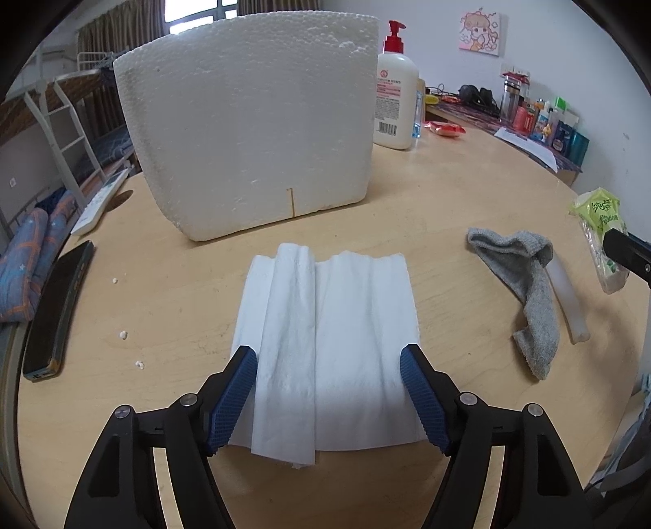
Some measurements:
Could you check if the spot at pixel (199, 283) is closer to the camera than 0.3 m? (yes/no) yes
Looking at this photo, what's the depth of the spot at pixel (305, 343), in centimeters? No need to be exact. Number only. 12
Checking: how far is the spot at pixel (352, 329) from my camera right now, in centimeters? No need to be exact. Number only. 13
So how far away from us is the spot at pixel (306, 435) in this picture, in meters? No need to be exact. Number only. 0.09
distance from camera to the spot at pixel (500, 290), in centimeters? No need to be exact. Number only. 15
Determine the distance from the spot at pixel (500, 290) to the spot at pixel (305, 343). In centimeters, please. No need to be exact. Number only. 14
